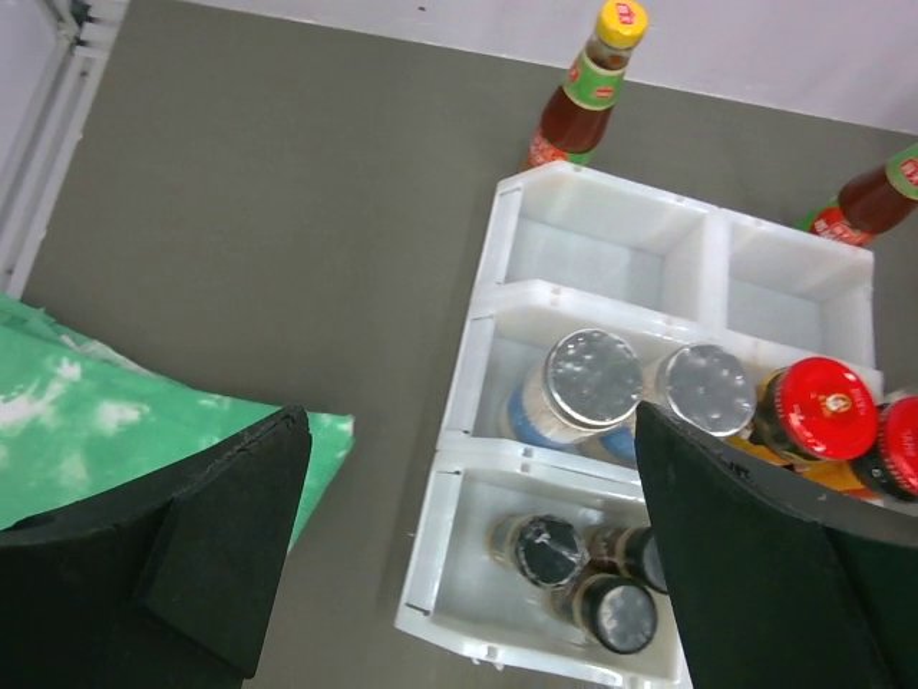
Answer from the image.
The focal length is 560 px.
depth from camera for the black cap at x=550, y=551 Answer: About 31.9 cm
would the black cap at x=550, y=551 be more than 2 cm across
Answer yes or no. Answer: Yes
What's the distance between the red-lidded jar at x=818, y=415 and the green-white cloth at x=91, y=422? Answer: About 46.9 cm
Okay, the yellow-capped bottle versus the red-lidded jar at x=818, y=415: which one's closer to the camera? Answer: The red-lidded jar
